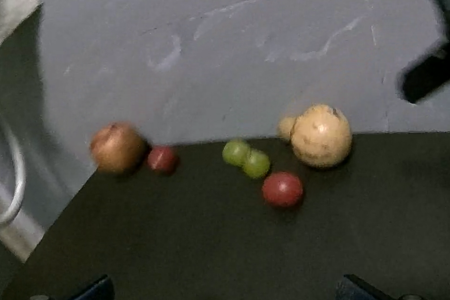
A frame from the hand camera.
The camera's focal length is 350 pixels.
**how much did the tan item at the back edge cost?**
Can't tell the price from a photo.

**What's the depth of the black table located at (x=269, y=257) in this frame (centimetres)? Format: JSON**
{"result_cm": 23.8}

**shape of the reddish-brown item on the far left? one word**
Round

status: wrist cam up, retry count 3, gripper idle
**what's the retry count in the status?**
The retry count is 3.

**Does the brown fruit located at (x=117, y=148) surpass 10 cm in width? Format: JSON**
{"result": false}

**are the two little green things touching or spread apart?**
They're right next to each other, touching or nearly so.

